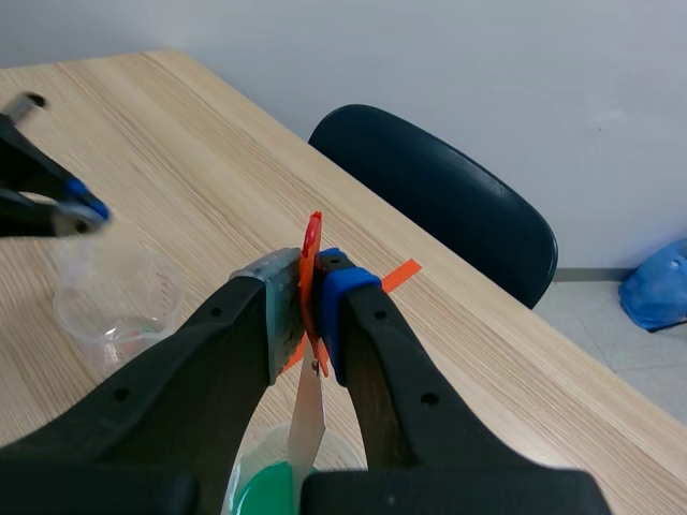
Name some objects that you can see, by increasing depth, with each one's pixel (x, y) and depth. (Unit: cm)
- clear plastic cup: [261, 447], 35.4 cm
- clear plastic cup: [115, 305], 41.4 cm
- orange strip: [409, 268], 54.2 cm
- black chair: [461, 204], 60.9 cm
- blue plastic bag: [655, 296], 156.4 cm

